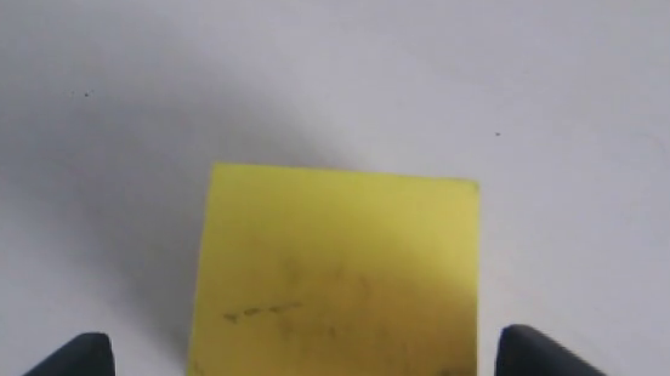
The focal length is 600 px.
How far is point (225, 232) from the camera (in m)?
0.132
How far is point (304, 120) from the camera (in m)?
0.200
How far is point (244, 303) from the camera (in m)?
0.127
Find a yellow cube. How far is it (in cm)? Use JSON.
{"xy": [333, 348], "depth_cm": 12.4}
